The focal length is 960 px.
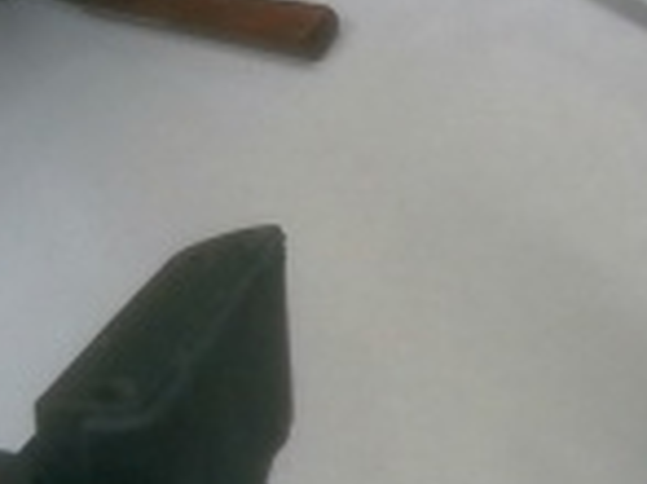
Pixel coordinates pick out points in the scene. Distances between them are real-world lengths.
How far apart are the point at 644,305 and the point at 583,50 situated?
81 millimetres

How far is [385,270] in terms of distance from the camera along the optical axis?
0.740 ft

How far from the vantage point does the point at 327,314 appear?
225mm

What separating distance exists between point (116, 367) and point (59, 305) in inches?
7.39

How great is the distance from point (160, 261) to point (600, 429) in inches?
4.82

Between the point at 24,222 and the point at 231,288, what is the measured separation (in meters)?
0.21

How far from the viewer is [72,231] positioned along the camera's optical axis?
0.27 meters

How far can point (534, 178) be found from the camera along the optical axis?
22.5 centimetres

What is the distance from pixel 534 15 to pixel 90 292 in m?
0.14

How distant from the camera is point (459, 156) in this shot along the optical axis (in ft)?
0.78

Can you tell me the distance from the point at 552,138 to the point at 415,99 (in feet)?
0.14

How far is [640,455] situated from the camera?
177 mm

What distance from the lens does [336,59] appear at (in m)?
0.28

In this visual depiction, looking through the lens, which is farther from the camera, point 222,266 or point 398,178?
point 398,178

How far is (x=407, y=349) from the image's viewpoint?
0.691ft

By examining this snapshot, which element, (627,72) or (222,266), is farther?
(627,72)

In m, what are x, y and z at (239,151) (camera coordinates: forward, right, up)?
(0.267, -0.021, 0.025)

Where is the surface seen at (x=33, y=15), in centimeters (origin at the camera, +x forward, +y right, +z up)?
(34.2, -9.5, 7.7)

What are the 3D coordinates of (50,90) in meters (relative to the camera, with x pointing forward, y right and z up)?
(0.314, -0.082, 0.047)

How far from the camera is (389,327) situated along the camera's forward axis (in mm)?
216
